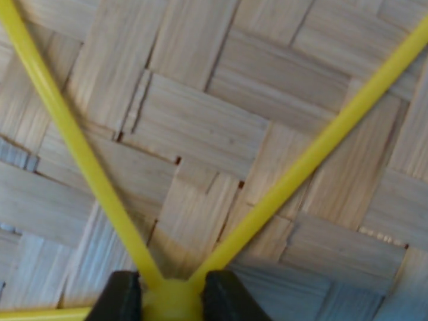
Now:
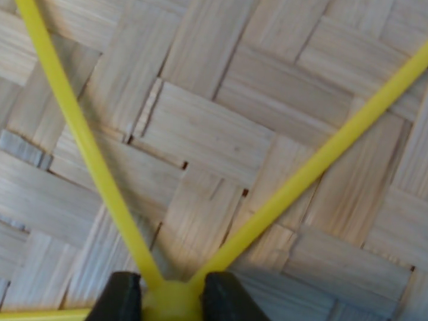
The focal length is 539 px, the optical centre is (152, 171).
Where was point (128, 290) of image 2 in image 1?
on the gripper
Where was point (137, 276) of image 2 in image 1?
on the gripper
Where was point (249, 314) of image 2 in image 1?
on the gripper
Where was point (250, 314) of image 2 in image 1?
on the gripper
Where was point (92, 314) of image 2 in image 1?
on the gripper
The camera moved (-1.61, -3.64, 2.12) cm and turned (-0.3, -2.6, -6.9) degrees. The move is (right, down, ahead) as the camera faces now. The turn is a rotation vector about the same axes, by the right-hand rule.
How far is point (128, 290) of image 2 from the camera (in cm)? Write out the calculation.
Match in image 1: it moves with the camera, so can't triangulate
Estimated depth ≈ 10.4 cm
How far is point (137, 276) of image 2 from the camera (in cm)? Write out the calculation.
Match in image 1: it moves with the camera, so can't triangulate
Estimated depth ≈ 11.3 cm
